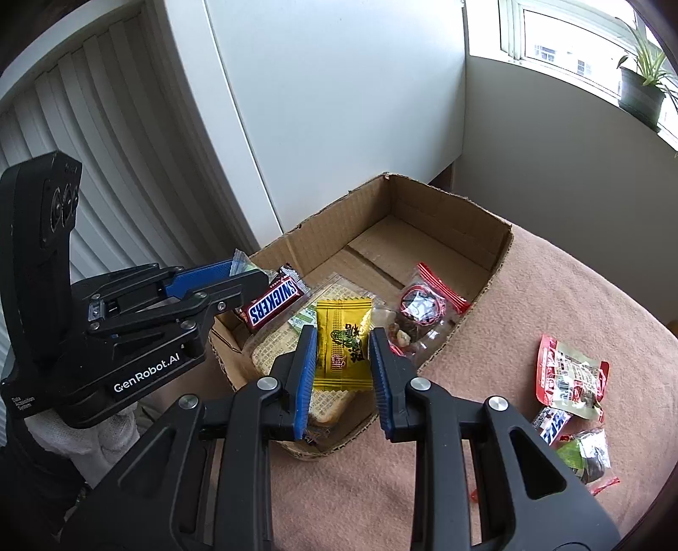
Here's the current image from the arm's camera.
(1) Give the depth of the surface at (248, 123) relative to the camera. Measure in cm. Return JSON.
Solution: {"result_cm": 22.4}
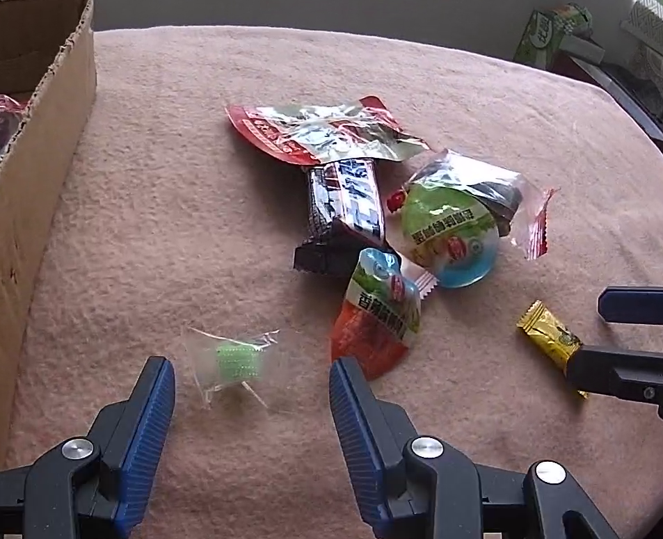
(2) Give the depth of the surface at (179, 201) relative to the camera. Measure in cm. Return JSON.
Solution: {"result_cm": 17.4}
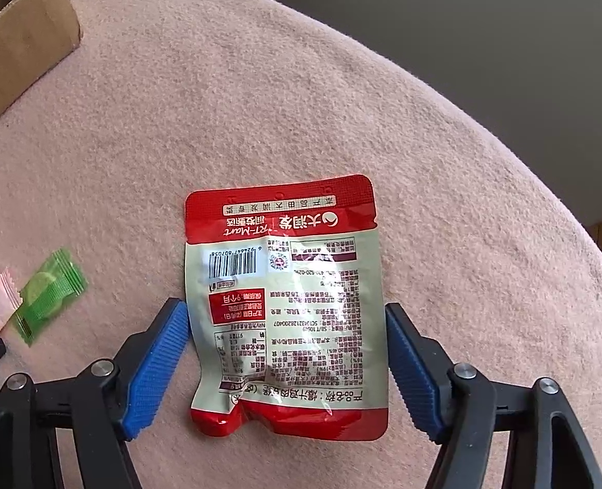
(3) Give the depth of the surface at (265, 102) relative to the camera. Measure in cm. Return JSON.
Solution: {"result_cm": 14.1}
